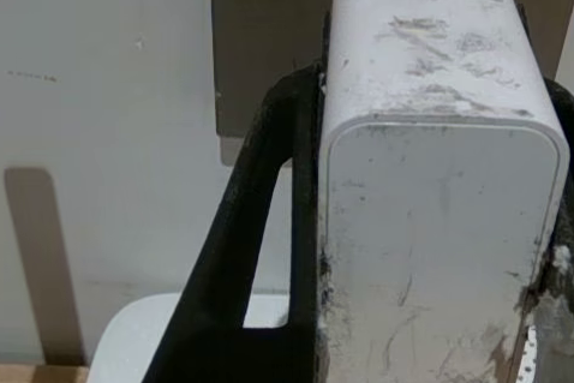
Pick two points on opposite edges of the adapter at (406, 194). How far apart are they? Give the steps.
Physical size ≈ 3.1 cm
Edge pixels: (318, 193), (560, 197)
Apparent size = √((560 - 318)² + (197 - 193)²) = 242 px
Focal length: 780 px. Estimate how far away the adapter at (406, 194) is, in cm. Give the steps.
Depth = focal length · physical size / apparent size = 780 · 3.1 / 242 = 10.0 cm
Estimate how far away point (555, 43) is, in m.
0.194
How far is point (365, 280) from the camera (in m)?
0.106
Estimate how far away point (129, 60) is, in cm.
20.5
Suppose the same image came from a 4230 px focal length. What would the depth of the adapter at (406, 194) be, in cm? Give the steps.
Depth = focal length · physical size / apparent size = 4230 · 3.1 / 242 = 54.2 cm
